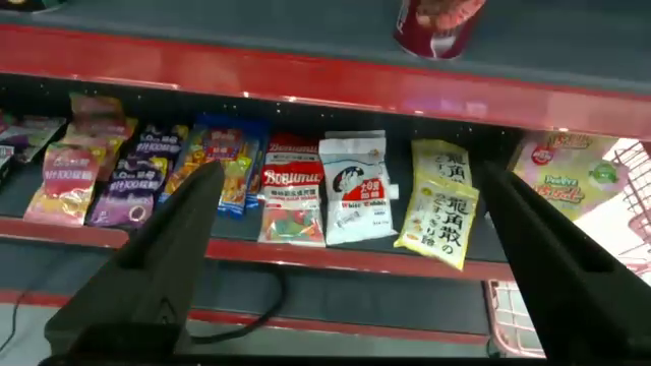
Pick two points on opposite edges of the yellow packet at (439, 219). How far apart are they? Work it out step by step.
Physical size ≈ 12.5 cm
Edges: (408, 210), (470, 229)
Apparent size = √((470 − 408)² + (229 − 210)²) = 65 px
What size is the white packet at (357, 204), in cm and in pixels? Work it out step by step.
Physical size ≈ 20.6 cm
Edges: (350, 140), (361, 239)
Apparent size = √((361 − 350)² + (239 − 140)²) = 100 px
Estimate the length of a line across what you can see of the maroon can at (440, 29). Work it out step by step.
Physical size ≈ 6.1 cm
Edges: (396, 29), (469, 29)
Apparent size = 469 − 396 = 73 px
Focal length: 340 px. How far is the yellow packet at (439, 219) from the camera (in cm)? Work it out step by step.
Depth = focal length × physical size / apparent size = 340 × 12.5 / 65 = 65.4 cm
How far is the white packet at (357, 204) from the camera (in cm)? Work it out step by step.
Depth = focal length × physical size / apparent size = 340 × 20.6 / 100 = 70.0 cm
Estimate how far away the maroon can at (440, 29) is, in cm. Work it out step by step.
Depth = focal length × physical size / apparent size = 340 × 6.1 / 73 = 28.4 cm
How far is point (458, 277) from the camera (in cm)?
65.0
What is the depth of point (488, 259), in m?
0.657
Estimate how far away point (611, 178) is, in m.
0.561
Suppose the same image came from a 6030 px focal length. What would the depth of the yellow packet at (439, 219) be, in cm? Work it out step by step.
Depth = focal length × physical size / apparent size = 6030 × 12.5 / 65 = 1159.6 cm
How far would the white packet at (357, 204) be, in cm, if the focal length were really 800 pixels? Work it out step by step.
Depth = focal length × physical size / apparent size = 800 × 20.6 / 100 = 164.8 cm
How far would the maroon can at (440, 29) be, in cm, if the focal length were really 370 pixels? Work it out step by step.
Depth = focal length × physical size / apparent size = 370 × 6.1 / 73 = 30.9 cm
